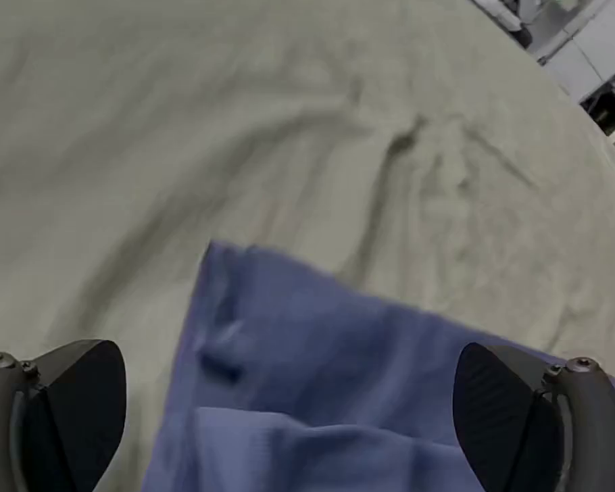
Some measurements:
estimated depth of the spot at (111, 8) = 18 cm
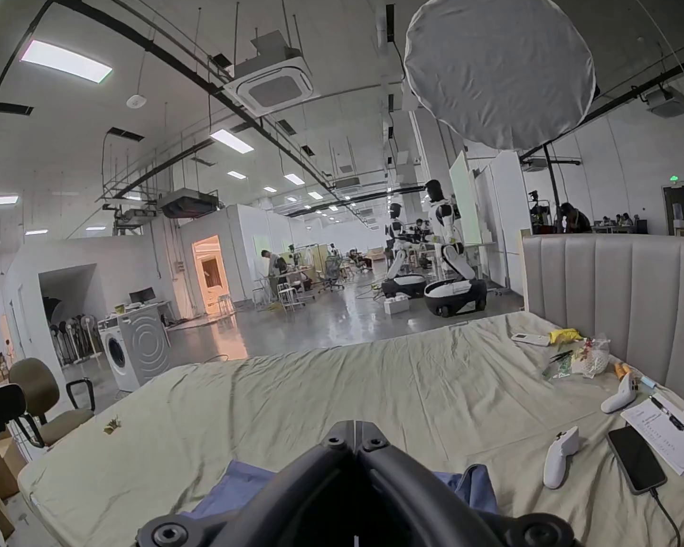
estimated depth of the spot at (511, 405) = 49 cm
